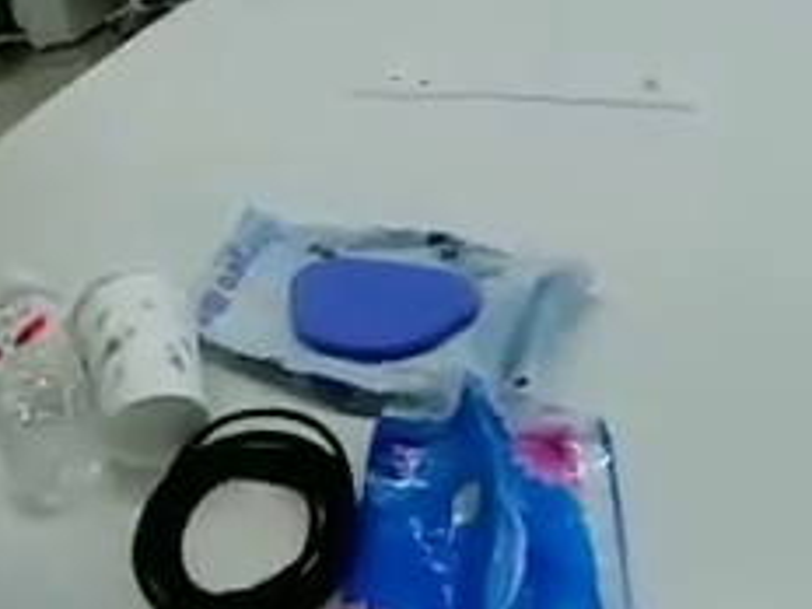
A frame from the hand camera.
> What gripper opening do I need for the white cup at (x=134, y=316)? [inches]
2.1 inches
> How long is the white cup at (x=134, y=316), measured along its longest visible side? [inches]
3.8 inches
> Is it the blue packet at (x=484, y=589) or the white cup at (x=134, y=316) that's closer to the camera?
The blue packet
